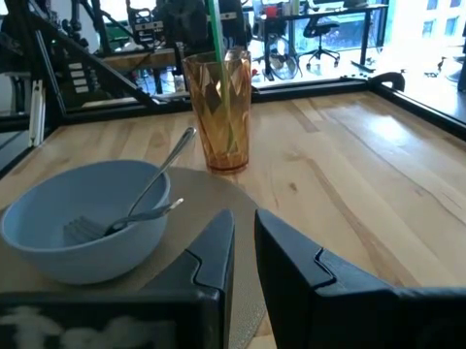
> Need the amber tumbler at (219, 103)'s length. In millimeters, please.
153 mm
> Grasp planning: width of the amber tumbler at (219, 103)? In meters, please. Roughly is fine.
0.07 m
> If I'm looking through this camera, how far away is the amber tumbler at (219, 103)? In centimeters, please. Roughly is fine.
40 cm
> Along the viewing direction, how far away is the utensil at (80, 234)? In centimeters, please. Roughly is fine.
34 cm
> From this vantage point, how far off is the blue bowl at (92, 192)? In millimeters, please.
354 mm
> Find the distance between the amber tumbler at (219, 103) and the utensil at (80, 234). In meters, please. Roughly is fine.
0.22 m
